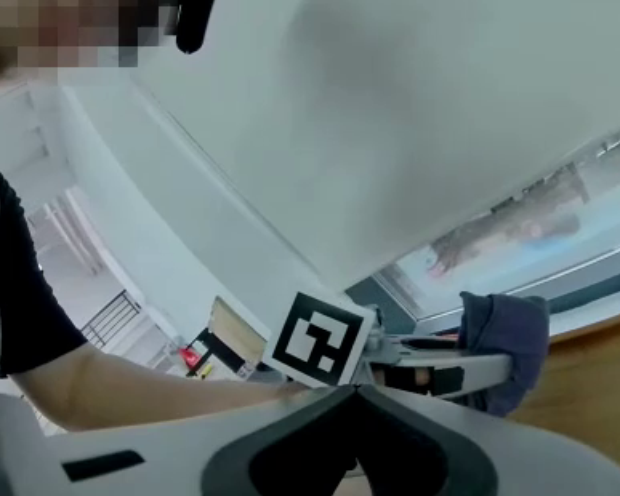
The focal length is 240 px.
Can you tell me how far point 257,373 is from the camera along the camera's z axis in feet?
1.819

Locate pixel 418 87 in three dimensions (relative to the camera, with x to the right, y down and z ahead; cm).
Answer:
(15.2, -24.8, 30.7)

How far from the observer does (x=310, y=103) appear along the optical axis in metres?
0.440

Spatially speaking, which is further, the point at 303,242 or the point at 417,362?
the point at 303,242

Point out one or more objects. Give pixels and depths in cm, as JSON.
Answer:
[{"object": "cloth", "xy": [510, 340], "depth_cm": 14.1}]

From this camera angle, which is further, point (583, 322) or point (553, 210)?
point (553, 210)

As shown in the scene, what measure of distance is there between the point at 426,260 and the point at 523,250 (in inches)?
16.30

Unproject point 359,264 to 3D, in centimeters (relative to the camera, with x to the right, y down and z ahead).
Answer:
(12.4, 4.2, 59.9)

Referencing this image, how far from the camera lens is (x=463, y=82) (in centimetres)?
26.2

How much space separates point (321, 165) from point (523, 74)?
1.286ft

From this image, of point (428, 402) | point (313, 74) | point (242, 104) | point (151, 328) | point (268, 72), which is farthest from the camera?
point (151, 328)

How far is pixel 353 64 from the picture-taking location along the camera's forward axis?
349mm

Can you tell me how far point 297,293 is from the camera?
0.173m

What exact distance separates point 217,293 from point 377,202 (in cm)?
51.4

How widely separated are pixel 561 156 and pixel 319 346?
0.394 metres

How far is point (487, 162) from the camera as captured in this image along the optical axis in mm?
295

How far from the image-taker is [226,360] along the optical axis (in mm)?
762

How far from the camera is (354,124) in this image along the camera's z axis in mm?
408
